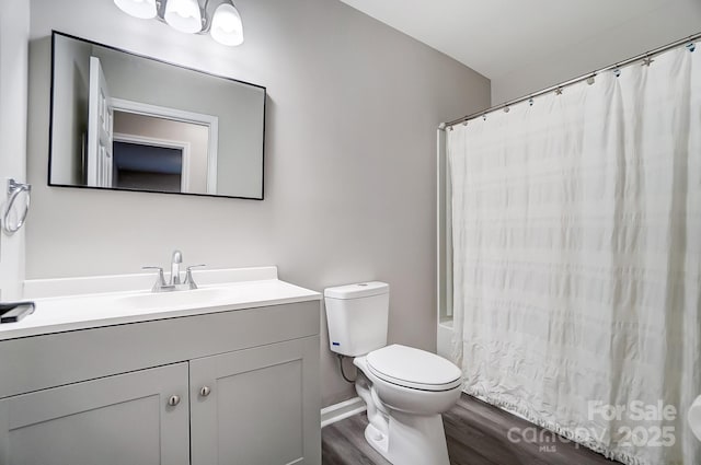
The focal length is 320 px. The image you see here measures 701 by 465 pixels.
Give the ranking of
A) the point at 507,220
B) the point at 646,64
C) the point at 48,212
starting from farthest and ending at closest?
the point at 507,220
the point at 646,64
the point at 48,212

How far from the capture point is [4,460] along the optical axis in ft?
2.54

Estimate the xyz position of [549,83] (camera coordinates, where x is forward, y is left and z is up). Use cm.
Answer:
(235, -148, 111)

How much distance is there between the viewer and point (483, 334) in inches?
80.6

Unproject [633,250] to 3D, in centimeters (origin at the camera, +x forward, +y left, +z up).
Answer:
(145, -130, -8)

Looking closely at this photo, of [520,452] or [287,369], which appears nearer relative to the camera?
[287,369]

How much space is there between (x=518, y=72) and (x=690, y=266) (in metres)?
1.89

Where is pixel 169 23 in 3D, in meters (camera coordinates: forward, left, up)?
(1.31, 0.75, 0.87)

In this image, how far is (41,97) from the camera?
114 cm

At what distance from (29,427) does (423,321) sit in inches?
78.4

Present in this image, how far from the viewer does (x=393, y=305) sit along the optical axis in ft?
6.94

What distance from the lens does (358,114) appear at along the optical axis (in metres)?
1.96

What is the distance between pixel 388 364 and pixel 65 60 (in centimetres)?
179

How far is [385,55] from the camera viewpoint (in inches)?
81.4

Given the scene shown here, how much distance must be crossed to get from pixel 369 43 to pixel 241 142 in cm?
110

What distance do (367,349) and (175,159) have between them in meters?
1.36

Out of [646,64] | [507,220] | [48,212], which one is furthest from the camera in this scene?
[507,220]

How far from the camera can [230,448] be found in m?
1.07

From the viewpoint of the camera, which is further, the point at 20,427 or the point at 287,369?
the point at 287,369

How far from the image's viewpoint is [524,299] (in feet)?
6.05

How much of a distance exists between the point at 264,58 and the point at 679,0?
7.54ft

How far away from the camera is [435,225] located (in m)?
2.35
